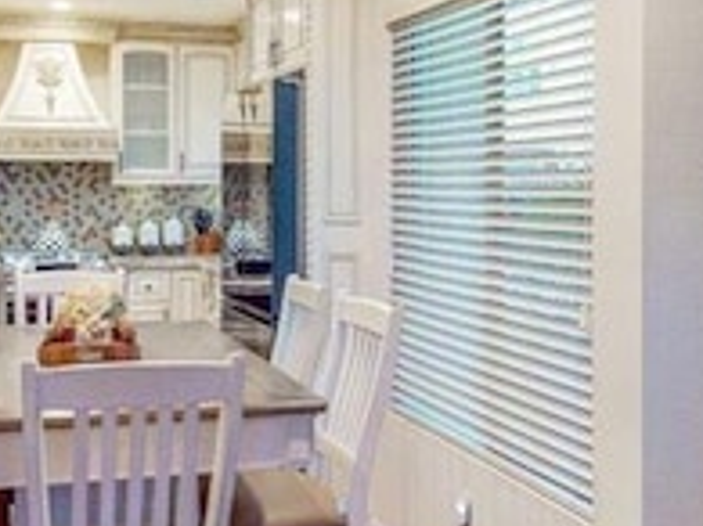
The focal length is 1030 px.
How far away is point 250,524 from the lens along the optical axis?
102 inches

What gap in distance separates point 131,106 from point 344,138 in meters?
3.17

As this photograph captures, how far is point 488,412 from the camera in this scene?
334 cm

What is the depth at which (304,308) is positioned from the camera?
346cm

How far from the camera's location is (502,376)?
3241 mm

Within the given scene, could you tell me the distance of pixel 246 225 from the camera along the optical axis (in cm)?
693

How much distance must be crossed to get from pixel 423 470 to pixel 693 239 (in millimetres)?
1564

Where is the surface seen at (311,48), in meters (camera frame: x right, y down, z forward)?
(-0.17, -0.86, 4.05)

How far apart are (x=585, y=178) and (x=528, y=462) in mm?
854

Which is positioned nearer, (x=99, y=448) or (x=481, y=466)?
(x=99, y=448)

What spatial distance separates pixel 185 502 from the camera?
7.24 feet

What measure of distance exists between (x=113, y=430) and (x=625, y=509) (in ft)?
4.16

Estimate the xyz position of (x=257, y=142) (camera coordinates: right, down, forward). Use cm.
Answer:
(-60, -76, 639)

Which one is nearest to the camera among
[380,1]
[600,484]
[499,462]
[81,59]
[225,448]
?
[225,448]

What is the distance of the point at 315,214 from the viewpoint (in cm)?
412

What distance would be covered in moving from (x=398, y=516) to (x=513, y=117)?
1661mm

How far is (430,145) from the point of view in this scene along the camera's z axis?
146 inches

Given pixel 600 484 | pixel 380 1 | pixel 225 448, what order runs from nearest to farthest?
pixel 225 448
pixel 600 484
pixel 380 1

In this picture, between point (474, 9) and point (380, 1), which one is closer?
point (474, 9)

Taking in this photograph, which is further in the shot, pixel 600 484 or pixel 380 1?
pixel 380 1

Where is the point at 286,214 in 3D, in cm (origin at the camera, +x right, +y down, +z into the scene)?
(-30, -23, 460)

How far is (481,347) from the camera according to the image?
3373mm

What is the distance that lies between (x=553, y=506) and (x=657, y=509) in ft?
1.37
